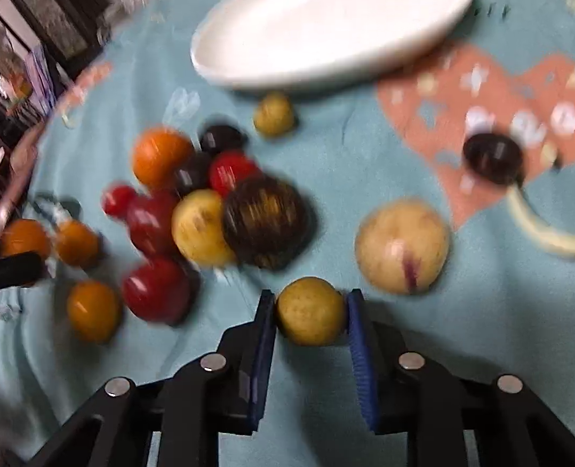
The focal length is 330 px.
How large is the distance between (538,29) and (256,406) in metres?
0.28

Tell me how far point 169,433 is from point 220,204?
0.406ft

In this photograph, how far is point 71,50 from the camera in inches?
52.84

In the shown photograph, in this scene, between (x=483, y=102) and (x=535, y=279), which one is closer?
(x=535, y=279)

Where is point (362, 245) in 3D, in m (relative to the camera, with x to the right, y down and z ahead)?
(0.032, 0.005, 0.137)

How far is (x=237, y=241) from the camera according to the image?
0.15 meters

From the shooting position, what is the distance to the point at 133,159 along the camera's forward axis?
0.691 feet

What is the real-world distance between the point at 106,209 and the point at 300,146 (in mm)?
162

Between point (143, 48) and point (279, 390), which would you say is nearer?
point (279, 390)

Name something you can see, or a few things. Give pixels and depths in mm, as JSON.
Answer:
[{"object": "small yellow fruit", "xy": [311, 318], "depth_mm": 111}, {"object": "lone dark fruit", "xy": [493, 155], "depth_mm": 129}, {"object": "large pale yellow fruit", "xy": [402, 246], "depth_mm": 125}]

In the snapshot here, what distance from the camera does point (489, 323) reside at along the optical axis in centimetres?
11.6

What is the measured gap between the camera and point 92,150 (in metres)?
0.33

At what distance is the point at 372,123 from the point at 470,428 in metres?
0.17

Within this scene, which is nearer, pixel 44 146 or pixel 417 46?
pixel 417 46

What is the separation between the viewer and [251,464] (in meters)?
0.13

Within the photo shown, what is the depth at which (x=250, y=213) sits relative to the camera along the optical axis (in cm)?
15.1

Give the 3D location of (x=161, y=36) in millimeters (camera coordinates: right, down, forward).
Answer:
(-198, -295, 409)

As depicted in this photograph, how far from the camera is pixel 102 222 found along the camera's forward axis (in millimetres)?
263
